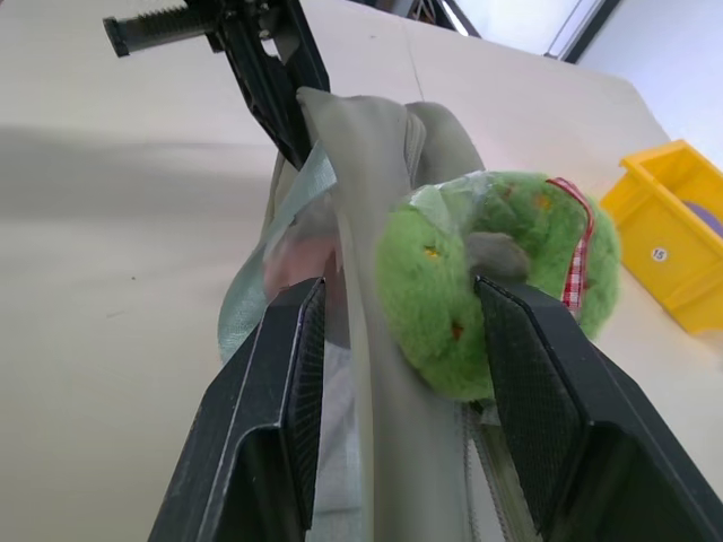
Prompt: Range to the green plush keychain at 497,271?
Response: 98 mm

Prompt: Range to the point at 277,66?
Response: 180 mm

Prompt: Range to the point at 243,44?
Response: 172 mm

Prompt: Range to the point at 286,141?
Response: 184 mm

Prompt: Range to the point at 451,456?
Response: 97 mm

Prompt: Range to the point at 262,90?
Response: 176 mm

